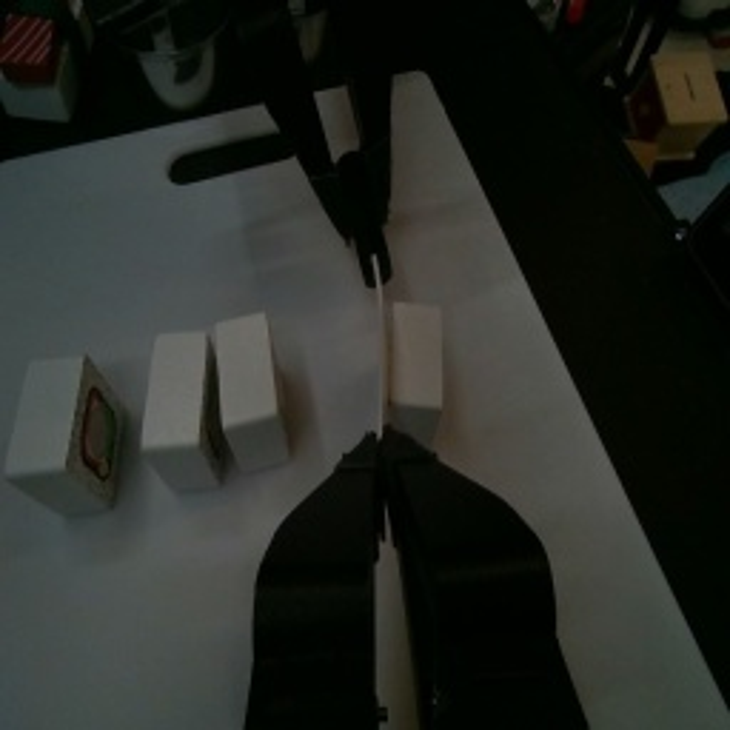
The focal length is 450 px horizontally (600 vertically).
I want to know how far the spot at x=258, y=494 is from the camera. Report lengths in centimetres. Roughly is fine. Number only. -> 16
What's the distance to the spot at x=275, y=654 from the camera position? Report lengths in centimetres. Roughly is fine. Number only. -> 7
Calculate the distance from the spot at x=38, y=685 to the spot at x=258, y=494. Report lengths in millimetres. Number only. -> 78
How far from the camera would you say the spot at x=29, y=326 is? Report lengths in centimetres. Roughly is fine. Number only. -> 19
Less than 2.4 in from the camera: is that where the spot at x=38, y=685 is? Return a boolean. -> False
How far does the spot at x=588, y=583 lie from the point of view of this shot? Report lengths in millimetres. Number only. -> 154
